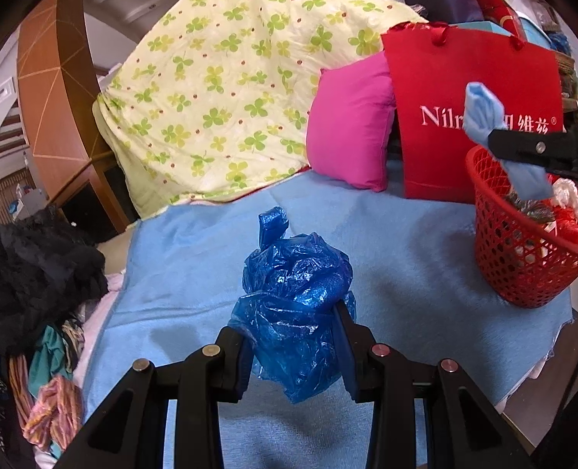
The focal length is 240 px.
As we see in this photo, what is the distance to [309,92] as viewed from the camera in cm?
78.2

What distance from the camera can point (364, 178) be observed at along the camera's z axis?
0.518 m

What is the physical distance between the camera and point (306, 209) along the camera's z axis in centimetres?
53.7

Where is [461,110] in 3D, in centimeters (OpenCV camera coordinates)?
(26.5, -19.6, 25.3)

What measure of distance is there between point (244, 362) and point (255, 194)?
2.364ft

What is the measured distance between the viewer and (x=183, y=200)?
2.572 feet

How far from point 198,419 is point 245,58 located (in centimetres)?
118.0

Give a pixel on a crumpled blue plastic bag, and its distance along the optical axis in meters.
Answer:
(293, 285), 0.106 meters

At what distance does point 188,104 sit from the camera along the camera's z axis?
0.885 meters

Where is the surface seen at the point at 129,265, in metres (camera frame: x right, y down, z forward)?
(-0.503, 0.091, 0.614)

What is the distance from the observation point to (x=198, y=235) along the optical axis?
0.643 meters

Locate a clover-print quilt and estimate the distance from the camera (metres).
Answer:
(223, 85), 0.885 metres

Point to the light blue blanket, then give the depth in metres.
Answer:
[408,251], 0.320 metres

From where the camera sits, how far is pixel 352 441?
0.140m

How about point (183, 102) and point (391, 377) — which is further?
point (183, 102)

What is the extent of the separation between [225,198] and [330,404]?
0.759 meters

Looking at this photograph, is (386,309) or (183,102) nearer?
(386,309)

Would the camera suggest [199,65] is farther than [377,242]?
Yes

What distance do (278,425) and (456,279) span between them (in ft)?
0.885

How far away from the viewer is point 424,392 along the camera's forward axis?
2.30 inches

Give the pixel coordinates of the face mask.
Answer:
(485, 112)

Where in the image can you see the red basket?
(508, 258)

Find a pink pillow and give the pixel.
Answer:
(351,124)
